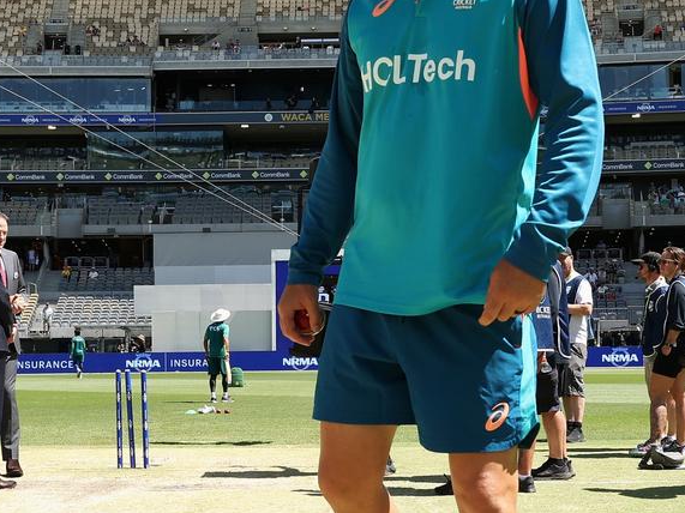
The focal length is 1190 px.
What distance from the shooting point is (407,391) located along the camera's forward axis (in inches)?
128

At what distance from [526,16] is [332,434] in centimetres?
124

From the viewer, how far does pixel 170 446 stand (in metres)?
12.9

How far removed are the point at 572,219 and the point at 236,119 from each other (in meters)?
59.8

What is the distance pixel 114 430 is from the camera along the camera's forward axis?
15.6 m

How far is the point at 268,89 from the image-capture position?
65797 mm

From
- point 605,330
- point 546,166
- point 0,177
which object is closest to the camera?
point 546,166

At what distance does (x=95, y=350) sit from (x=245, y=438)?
35781mm

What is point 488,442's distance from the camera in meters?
3.08

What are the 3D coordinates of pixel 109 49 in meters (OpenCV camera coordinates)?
(-12.53, -11.15, 63.18)

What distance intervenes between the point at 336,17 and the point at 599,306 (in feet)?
72.8

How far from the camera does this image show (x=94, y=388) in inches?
1162

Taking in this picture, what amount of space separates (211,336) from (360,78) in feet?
56.4

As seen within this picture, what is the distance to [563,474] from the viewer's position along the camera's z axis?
929 centimetres

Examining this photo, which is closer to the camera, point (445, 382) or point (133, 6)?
point (445, 382)

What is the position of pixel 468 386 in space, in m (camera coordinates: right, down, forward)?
(0.32, 0.33, 3.08)

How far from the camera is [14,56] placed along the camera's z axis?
202 ft

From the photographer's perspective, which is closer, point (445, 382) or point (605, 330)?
point (445, 382)

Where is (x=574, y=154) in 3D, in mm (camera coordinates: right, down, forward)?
(582, -260, 3057)

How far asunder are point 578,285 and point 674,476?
7.85 feet

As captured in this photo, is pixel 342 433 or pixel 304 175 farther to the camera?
pixel 304 175

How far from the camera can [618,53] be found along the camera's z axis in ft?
207

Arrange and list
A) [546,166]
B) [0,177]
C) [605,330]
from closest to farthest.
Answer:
1. [546,166]
2. [605,330]
3. [0,177]
